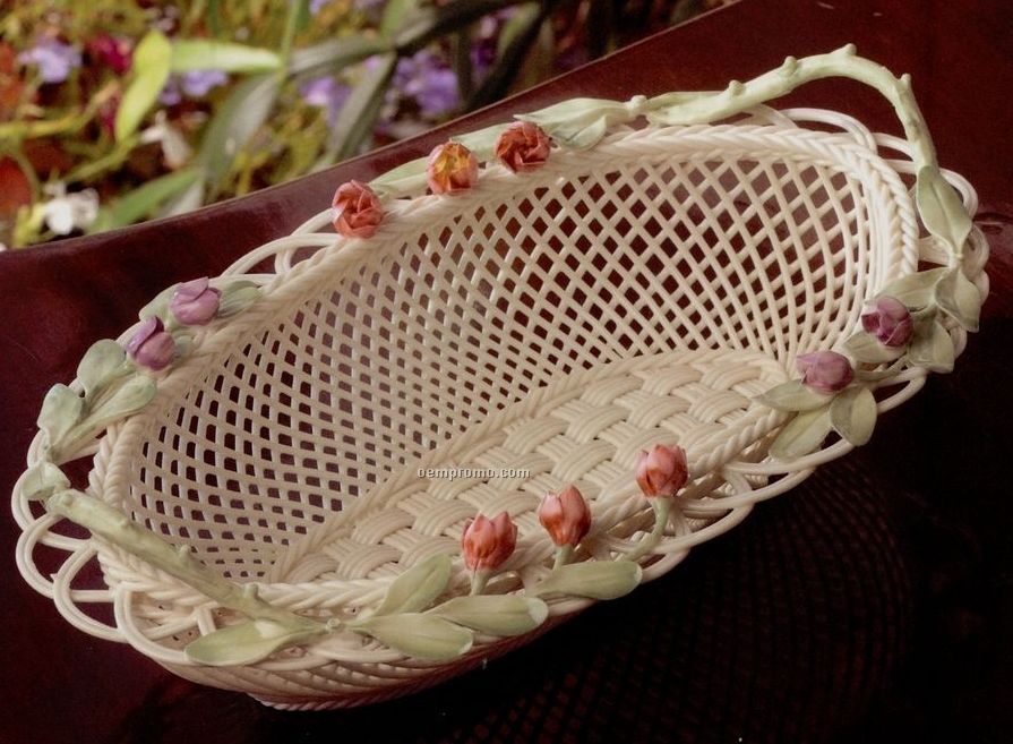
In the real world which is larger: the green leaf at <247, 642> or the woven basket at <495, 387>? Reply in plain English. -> That's the woven basket.
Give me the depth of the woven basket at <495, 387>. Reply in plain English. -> I'd say 57.7 cm.
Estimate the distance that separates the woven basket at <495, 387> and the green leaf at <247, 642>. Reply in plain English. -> Somewhere around 16.6 cm.
